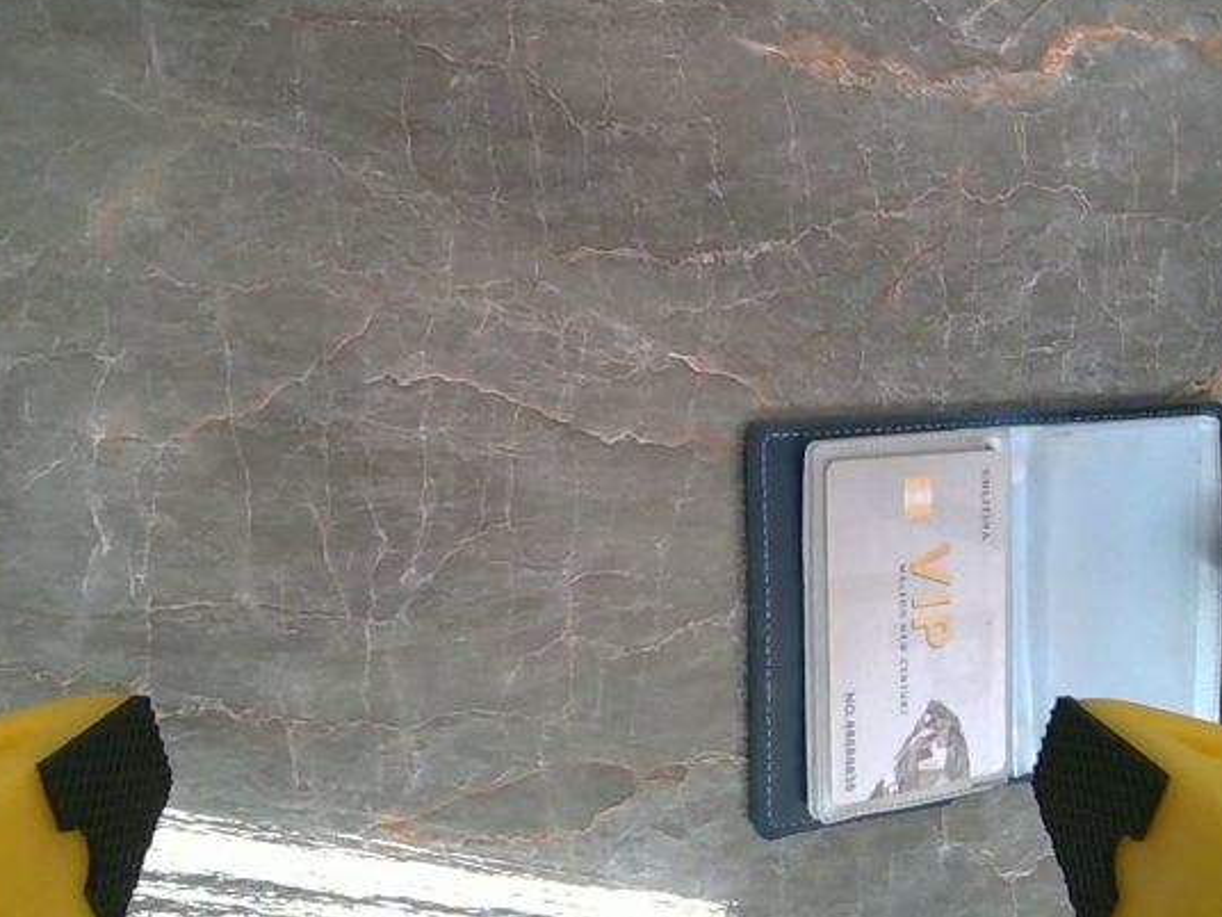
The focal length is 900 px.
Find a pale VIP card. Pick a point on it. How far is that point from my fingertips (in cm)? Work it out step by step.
Where the fingertips would meet: pixel (599, 740), depth ~ 9.4 cm
Pale VIP card: pixel (915, 521), depth ~ 22.6 cm
Ahead = object depth - fingertip depth = 22.6 - 9.4 = 13.2 cm
Right of the fingertips ~ 8.1 cm
Down from the fingertips ~ -0.6 cm
Total distance = sqrt(ahead**2 + right**2 + down**2) = sqrt(13.2**2 + 8.1**2 + (-0.6)**2) = 15.5 cm
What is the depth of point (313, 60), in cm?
18.8
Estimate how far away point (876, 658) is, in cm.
22.4
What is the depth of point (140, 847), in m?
0.09
